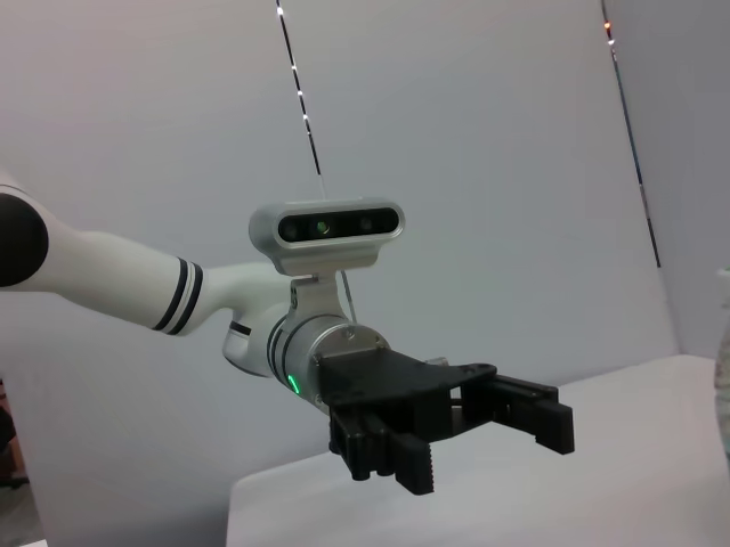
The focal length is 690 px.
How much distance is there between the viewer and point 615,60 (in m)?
0.912

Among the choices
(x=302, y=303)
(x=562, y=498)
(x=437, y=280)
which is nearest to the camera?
(x=302, y=303)

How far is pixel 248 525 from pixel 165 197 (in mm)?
392

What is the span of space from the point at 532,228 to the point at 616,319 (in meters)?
0.167

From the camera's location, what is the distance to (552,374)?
90.8 cm

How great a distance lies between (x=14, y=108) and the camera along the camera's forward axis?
0.798m

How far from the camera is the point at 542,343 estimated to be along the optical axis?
90.6 centimetres

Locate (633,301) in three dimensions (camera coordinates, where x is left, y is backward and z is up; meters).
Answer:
(-0.346, -0.921, -0.035)

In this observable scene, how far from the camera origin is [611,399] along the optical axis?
79.7cm

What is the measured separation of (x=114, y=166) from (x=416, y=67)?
1.272 ft

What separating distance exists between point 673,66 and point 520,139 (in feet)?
0.629

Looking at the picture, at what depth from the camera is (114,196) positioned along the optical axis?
0.818 meters

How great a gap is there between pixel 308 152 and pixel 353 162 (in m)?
0.057

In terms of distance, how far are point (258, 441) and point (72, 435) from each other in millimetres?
212

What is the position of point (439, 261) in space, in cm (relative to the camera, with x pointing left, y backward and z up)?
(-8.6, -88.5, 1.7)

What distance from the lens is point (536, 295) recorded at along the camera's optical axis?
0.904 meters

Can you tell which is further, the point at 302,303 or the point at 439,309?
the point at 439,309

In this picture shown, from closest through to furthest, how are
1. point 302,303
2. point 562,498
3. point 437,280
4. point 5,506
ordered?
point 302,303 → point 562,498 → point 437,280 → point 5,506

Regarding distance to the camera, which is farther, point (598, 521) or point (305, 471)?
point (305, 471)

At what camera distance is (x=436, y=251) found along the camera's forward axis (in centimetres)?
88.4

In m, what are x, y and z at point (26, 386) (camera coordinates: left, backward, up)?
(0.395, -0.798, -0.128)

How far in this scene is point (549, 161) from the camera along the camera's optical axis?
0.902 metres
